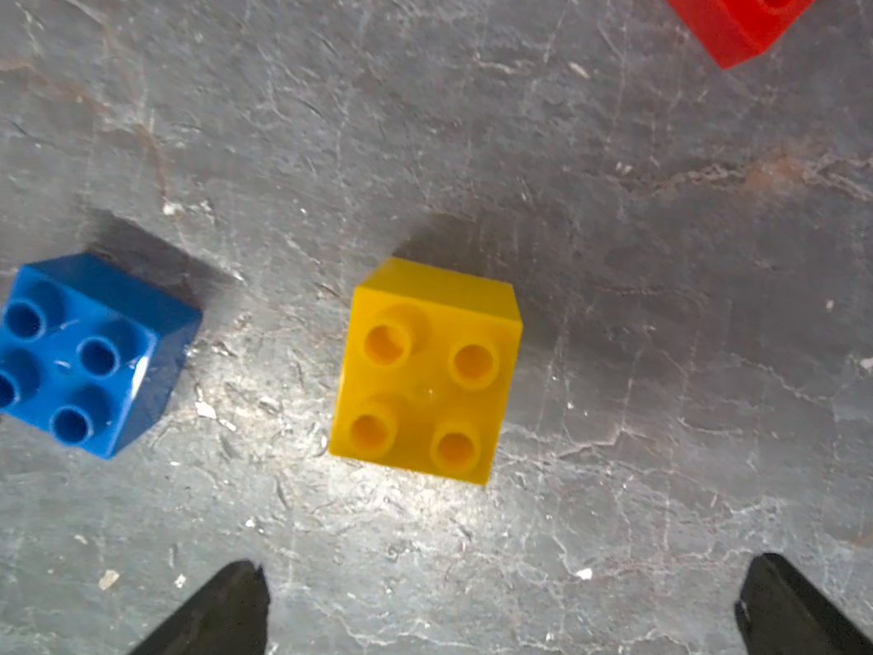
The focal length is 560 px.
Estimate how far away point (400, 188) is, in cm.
13.6
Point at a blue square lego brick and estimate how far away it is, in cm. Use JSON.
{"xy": [82, 368], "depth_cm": 11.7}
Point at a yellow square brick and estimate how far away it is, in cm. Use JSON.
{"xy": [435, 323], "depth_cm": 11.2}
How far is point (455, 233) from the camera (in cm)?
13.8
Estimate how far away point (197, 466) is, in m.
0.147
